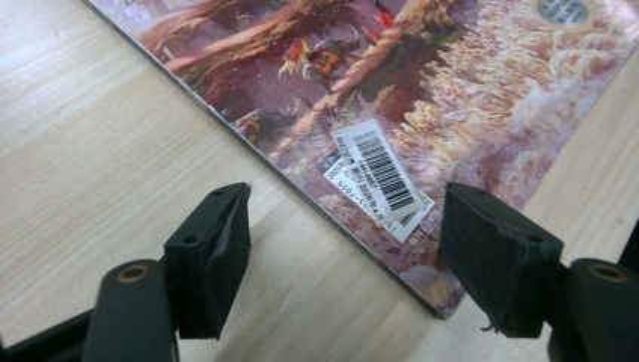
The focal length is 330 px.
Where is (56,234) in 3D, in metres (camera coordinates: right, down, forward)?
(-0.088, 0.018, 0.109)

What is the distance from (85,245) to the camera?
10.8 cm

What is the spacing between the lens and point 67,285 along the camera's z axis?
103 mm

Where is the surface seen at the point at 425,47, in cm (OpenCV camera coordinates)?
(4.8, -6.1, 14.8)

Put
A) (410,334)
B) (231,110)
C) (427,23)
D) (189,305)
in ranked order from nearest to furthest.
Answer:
(189,305), (410,334), (231,110), (427,23)

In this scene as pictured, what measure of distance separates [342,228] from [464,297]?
4.7 cm

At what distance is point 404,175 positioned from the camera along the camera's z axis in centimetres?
12.4

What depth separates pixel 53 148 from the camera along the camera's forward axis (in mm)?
122

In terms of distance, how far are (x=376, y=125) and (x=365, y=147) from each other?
0.034ft

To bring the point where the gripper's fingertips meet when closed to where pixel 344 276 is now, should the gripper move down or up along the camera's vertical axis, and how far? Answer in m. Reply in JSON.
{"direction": "down", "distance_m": 0.025}

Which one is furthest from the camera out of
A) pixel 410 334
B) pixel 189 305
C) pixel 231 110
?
pixel 231 110

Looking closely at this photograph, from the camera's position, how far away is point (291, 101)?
0.133m

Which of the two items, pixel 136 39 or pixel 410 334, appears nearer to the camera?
pixel 410 334

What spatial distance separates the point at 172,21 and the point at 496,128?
148mm

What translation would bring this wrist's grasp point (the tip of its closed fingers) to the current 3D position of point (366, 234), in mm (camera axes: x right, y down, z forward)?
(7, 11, 2)

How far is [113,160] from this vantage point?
0.399ft

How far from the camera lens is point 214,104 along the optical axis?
133 mm

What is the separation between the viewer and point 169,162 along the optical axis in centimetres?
12.3

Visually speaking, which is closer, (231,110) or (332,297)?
(332,297)

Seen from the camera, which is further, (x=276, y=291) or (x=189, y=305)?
(x=276, y=291)

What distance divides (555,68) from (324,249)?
0.138 metres

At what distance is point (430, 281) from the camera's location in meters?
0.110

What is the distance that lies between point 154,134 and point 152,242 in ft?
0.141

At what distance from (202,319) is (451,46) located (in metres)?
0.149

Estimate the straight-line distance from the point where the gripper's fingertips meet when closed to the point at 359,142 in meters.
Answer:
0.028

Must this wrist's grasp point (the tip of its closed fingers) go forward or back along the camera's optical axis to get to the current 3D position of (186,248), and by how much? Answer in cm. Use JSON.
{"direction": "back", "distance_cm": 5.0}

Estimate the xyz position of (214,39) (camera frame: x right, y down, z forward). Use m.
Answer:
(-0.046, -0.062, 0.142)
